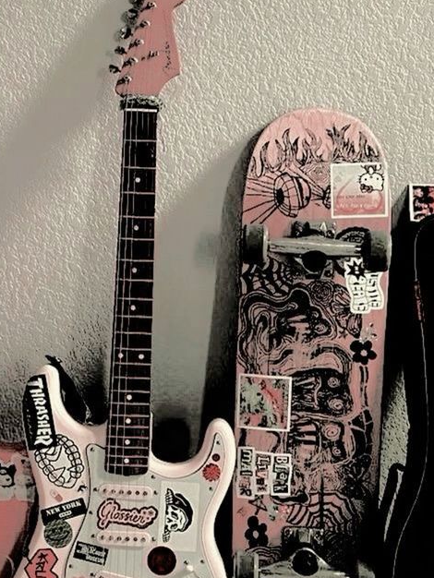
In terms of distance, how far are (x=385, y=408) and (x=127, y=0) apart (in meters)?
0.92

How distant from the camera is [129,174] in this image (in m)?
1.36

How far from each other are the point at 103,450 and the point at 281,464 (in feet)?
1.08

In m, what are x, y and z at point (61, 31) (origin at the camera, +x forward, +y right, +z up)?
(1.46, -0.29, 0.48)

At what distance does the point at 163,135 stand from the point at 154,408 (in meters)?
0.53

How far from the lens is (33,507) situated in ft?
4.63

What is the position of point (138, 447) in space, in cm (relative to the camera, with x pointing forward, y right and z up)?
(135, -14, -27)

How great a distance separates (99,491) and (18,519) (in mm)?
179

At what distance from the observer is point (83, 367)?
5.00 ft

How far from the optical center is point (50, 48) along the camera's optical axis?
57.6 inches

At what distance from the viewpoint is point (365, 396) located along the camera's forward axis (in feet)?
4.71

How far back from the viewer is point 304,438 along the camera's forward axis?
4.74ft

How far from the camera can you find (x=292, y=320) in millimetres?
1436

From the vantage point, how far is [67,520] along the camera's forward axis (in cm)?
135

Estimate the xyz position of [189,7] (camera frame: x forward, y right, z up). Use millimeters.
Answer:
(1449, -51, 521)

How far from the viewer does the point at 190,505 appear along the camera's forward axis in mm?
1346

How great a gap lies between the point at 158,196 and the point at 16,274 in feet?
1.04

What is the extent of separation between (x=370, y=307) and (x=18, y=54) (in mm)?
808
